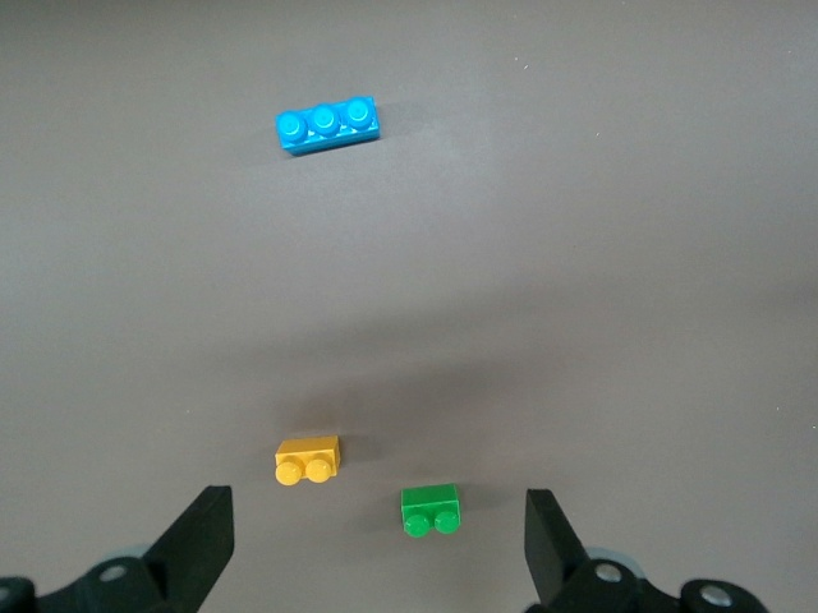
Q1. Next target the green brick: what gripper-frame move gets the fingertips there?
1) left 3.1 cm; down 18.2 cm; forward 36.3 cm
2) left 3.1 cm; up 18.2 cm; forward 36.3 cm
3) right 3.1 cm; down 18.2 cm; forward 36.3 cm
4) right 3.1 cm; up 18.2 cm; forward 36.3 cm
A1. 3

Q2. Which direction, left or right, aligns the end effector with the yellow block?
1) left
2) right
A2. 1

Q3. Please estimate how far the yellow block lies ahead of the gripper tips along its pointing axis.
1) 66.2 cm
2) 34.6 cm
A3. 2

